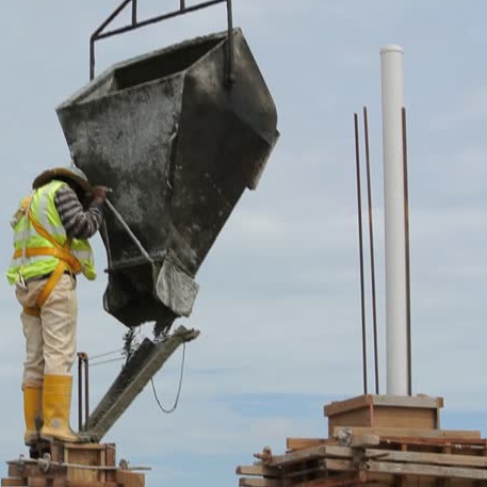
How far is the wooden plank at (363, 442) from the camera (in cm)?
1234.4
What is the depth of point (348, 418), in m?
13.141
